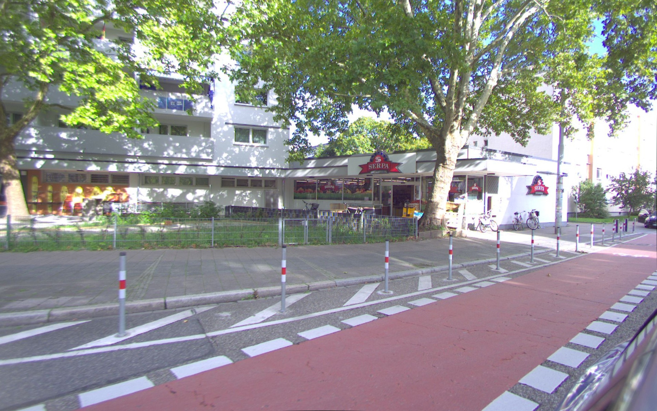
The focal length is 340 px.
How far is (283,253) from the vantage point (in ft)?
30.5

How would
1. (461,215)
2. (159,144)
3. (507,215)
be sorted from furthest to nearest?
(159,144) > (507,215) > (461,215)

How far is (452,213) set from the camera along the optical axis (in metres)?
17.4

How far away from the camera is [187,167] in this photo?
2157 cm

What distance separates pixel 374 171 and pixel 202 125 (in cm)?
1347

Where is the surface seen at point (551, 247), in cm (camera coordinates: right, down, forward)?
(831, 161, 1243)

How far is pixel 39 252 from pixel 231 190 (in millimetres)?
15910

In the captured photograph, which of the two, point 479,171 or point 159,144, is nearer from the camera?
point 479,171

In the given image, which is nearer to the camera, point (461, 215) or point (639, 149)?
point (461, 215)

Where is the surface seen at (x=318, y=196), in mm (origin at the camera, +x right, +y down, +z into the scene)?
(-407, -345, 24180)

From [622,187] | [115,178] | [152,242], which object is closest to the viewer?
[152,242]

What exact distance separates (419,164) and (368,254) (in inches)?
365

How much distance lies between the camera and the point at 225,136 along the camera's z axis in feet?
78.9

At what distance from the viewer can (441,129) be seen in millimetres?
13708

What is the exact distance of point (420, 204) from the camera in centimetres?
1942

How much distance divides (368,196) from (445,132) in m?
8.60

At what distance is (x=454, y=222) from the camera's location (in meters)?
17.4

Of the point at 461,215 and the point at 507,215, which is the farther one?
the point at 507,215

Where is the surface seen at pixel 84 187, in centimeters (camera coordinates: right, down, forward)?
(-1516, -85, 2147)

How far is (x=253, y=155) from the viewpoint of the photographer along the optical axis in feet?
80.7

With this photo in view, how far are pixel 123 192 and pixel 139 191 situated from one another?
3.26 ft

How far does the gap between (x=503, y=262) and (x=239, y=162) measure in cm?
1904

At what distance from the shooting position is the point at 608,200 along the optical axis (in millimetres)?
42672
